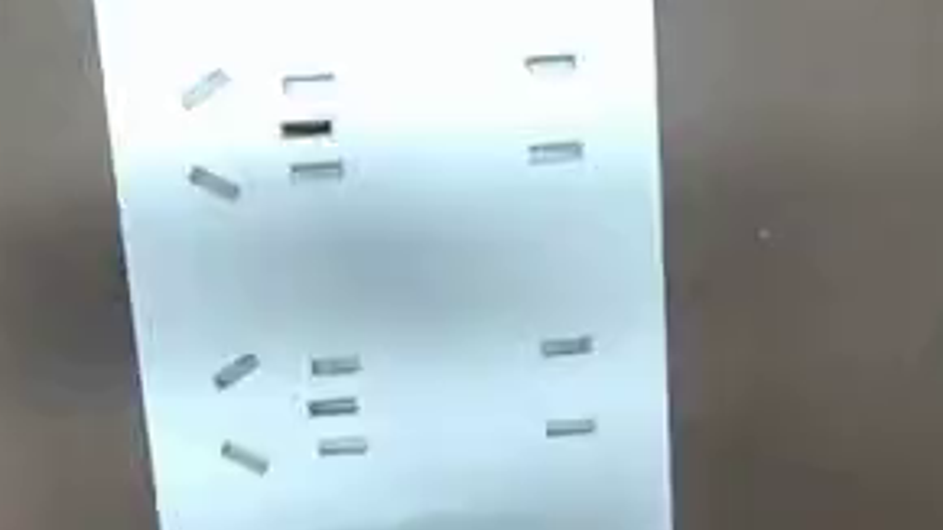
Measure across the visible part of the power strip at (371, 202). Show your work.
Physical size ≈ 7.9 cm
Opposite edges: (122, 213), (658, 191)
Size in pixels = √((658 - 122)² + (213 - 191)²) = 536 px
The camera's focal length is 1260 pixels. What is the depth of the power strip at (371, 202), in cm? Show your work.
Depth = focal length · physical size / size in pixels = 1260 · 7.9 / 536 = 18.6 cm
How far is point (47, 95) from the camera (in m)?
0.20
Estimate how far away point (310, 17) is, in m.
0.18
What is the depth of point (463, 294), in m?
0.19
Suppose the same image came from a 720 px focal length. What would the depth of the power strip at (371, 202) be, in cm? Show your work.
Depth = focal length · physical size / size in pixels = 720 · 7.9 / 536 = 10.6 cm
